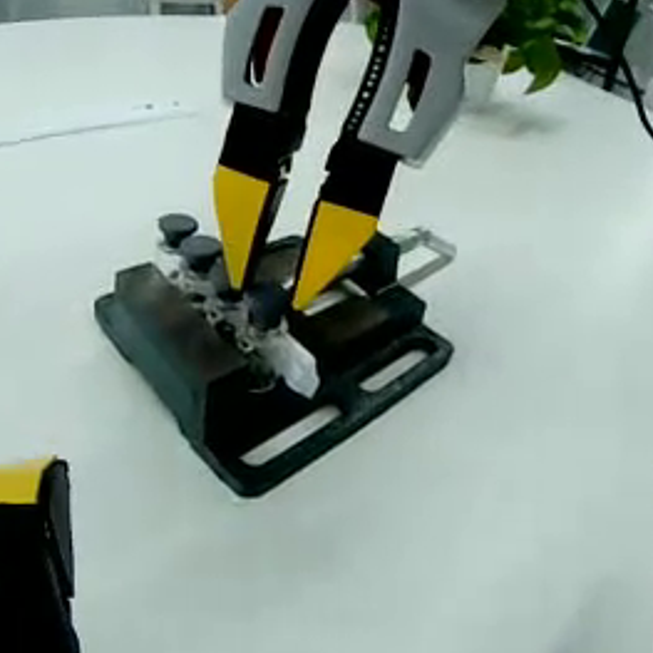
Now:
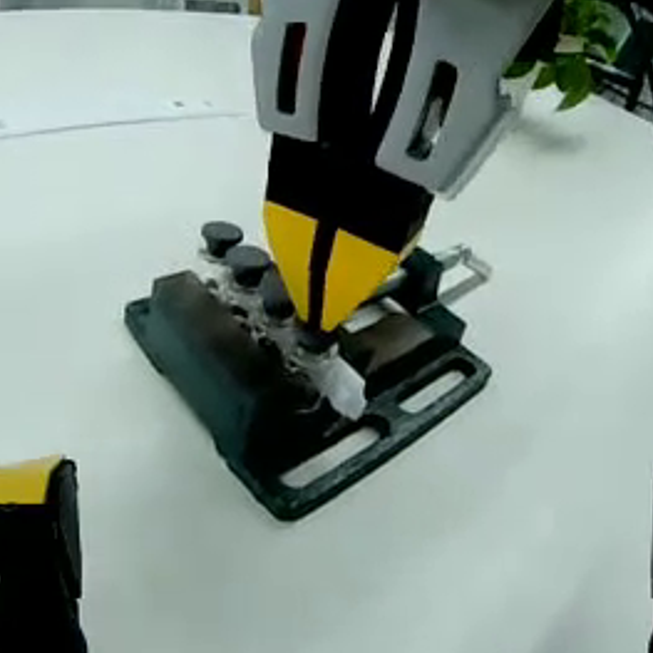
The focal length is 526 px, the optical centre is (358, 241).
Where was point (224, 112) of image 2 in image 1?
[188, 112]
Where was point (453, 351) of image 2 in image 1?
[414, 331]
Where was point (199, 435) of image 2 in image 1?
[164, 419]
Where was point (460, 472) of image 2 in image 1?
[421, 448]
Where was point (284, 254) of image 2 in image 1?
[232, 240]
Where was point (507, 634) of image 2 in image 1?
[470, 606]
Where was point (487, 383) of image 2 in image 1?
[450, 360]
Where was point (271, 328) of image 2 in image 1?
[226, 312]
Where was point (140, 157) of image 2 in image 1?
[110, 160]
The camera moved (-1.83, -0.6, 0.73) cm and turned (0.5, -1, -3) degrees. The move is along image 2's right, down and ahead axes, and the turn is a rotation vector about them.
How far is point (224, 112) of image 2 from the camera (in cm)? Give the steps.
Match in image 1: (188, 112)
Lens distortion: too large to triangulate
Depth ≈ 53.1 cm
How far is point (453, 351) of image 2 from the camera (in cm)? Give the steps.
Match in image 1: (414, 331)
Lens distortion: small
With the camera's turn undone = (414, 331) rotated by (-0.5, 1, 3) degrees = (418, 339)
Disparity in x = 418 - 453 = -35 px
Pixels from centre = 418 - 358 = 60 px
Depth = (focal length × move right - pixels from centre × move ahead) / disparity = (526 × (-1.83) - 60 × 0.73) / (-35) = (-962.58 - 43.8) / (-35) = -1006.38 / (-35) = 28.8 cm
